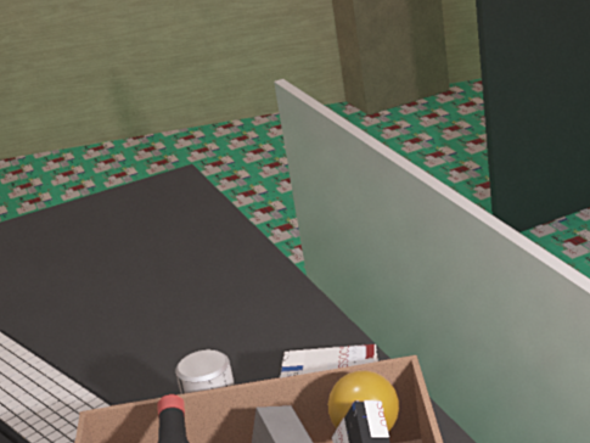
The point at 243,236 or the keyboard at 20,397: which one is farther away from the camera? Return JSON.
Answer: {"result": "point at 243,236"}
So how far is the point at 13,281 from the keyboard at 20,397 (m)? Return JSON.
Answer: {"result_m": 0.39}
If I'm looking through this camera, how far away is the point at 465,224 (m)? Return JSON.
Answer: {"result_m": 1.68}
distance from camera to the point at 340,124 (m)? Return JSON.
Answer: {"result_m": 2.04}
Answer this for the image: the point at 55,284 closer to the camera than the point at 44,420? Return JSON.
Answer: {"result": false}
